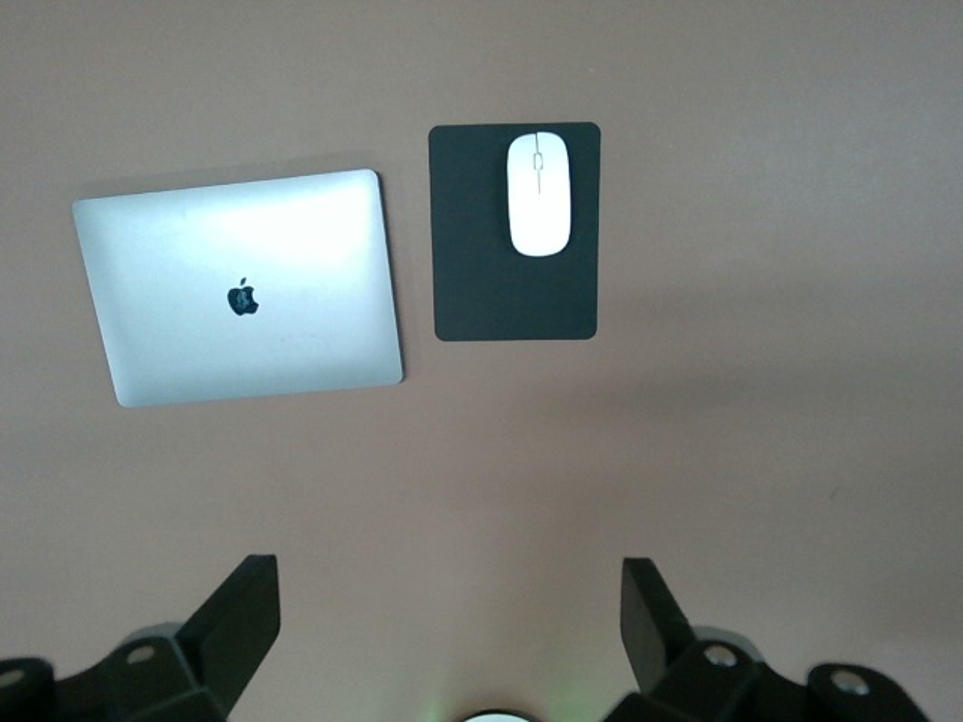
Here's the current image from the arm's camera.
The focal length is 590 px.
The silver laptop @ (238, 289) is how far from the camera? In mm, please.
588 mm.
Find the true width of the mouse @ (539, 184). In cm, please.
5.7 cm.
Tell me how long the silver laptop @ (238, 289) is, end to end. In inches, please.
12.1 in.
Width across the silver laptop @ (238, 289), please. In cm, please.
21.4 cm.
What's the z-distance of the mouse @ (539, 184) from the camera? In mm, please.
546 mm.
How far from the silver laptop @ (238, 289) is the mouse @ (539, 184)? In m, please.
0.317 m.
